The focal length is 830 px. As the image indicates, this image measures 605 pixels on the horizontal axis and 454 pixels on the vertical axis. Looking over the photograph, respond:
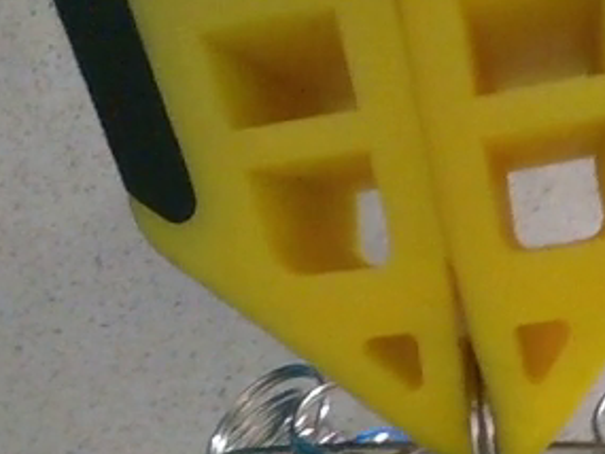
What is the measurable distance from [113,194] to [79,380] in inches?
4.23

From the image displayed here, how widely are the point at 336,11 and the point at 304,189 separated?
0.019 meters

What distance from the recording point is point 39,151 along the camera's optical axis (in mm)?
544

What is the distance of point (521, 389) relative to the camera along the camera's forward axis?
0.227 ft

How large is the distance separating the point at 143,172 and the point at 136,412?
0.398 meters

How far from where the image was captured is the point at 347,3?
0.062m

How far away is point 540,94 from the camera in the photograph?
6.1 cm

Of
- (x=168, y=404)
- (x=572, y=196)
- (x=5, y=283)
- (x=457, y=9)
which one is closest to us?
(x=457, y=9)

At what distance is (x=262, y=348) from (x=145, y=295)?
8.5 centimetres

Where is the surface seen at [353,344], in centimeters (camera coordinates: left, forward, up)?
(-0.4, 7.1, -1.0)

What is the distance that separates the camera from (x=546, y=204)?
0.353m

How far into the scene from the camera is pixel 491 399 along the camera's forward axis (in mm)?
71

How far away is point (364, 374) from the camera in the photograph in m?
0.072

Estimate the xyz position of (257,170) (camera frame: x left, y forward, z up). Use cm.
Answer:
(0.3, 6.8, 0.4)

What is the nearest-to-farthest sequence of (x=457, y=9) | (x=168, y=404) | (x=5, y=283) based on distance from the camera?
(x=457, y=9) < (x=168, y=404) < (x=5, y=283)

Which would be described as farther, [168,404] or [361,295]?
[168,404]

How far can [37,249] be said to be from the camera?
0.522 meters

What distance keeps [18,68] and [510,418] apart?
0.555 m

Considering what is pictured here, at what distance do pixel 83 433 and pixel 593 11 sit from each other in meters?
0.442

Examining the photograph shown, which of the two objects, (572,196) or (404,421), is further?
(572,196)

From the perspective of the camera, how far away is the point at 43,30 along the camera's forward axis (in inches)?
22.50

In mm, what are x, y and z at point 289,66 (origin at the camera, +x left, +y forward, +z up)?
(1, 74, 14)

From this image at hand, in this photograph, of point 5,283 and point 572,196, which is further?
point 5,283
